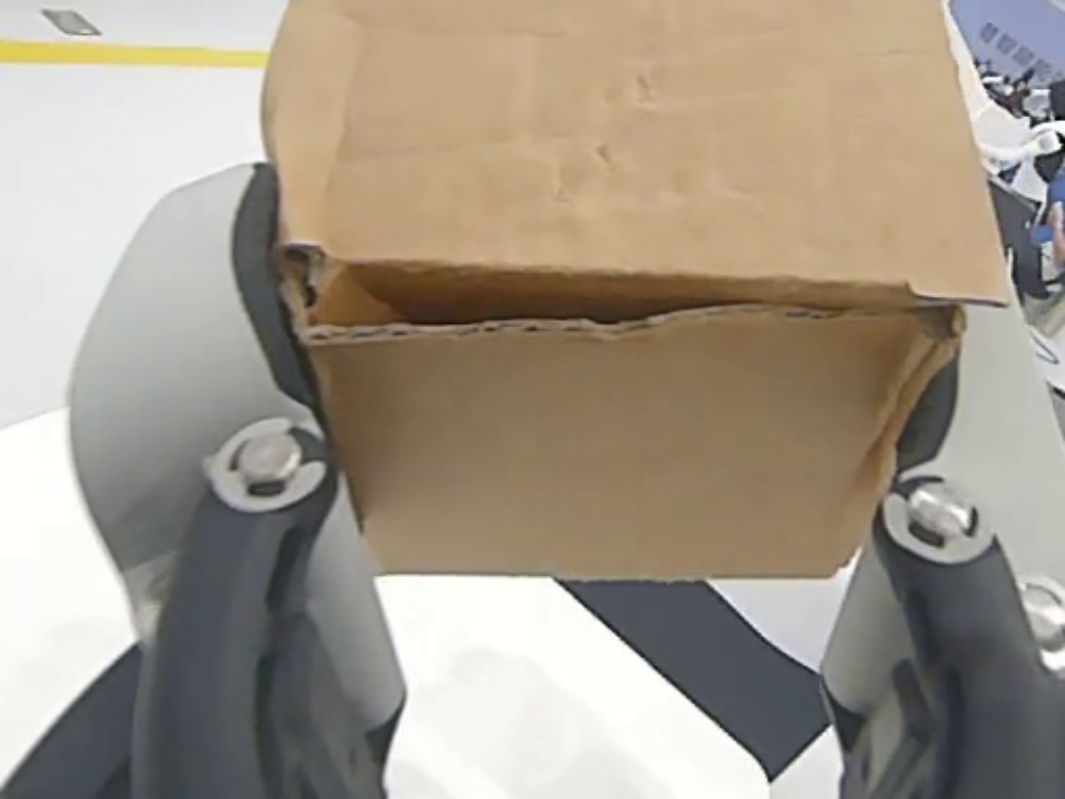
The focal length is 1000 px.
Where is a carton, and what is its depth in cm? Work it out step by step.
Position in the image: (616, 157)
Edges: (279, 202), (989, 202)
Span in pixels = 989 − 279 = 710 px
Physical span ≈ 7.2 cm
Distance = focal length × physical span ÷ span in pixels = 1000 × 7.2 ÷ 710 = 10.1 cm
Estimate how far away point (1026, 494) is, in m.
0.09
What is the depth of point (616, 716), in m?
0.79
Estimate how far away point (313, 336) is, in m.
0.10
